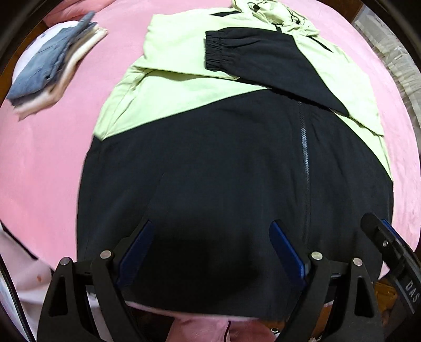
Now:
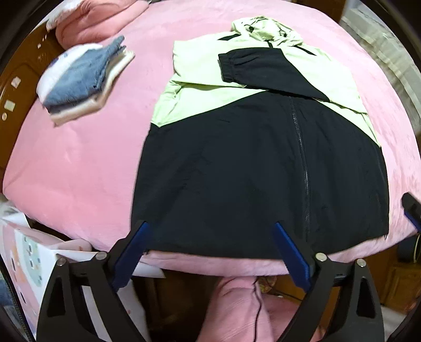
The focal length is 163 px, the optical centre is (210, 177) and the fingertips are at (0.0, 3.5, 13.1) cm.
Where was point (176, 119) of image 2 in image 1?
[126, 126]
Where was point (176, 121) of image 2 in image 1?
[126, 131]
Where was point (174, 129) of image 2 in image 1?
[124, 143]
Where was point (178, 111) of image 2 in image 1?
[132, 114]
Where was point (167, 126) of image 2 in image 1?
[113, 137]
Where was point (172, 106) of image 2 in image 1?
[125, 104]
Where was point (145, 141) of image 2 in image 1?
[86, 157]
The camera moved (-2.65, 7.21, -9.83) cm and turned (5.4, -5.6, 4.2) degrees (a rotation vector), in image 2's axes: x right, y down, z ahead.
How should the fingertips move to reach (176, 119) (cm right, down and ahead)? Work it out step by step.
Same point in image 1: (126, 126)
Lens distortion: too large to triangulate
Depth by eye ~ 29.9 cm
Right of the camera ~ -6.6 cm
Down from the camera ~ -11.4 cm
Offset = (right, down, depth) - fingertips = (-6.6, -11.4, 29.9) - (0.0, 3.5, 13.1) = (-6.6, -14.9, 16.8) cm
If I closed now, would that point be between the fingertips? no
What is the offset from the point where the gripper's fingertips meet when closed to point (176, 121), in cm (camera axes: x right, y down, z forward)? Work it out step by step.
Same point in image 1: (126, 131)
Lens distortion: large, but it has little effect on this depth
Corrected for the turn = (126, 131) rotated by (-5.4, 5.6, -4.2) degrees = (144, 154)
Shift in y = 154 - 121 = 33 px
Pixels from centre = 154 - 177 = -23 px
Depth = (focal length * move down - pixels from centre * move ahead) / shift = (163 * 7.21 - (-23) * (-9.83)) / 33 = (1175.23 - 226.09) / 33 = 949.14 / 33 = 28.8 cm
Right of the camera ~ -6.3 cm
Down from the camera ~ -10.4 cm
Offset = (right, down, depth) - fingertips = (-6.3, -10.4, 28.8) - (0.0, 3.5, 13.1) = (-6.3, -13.9, 15.7) cm
If I closed now, would that point be between the fingertips? no
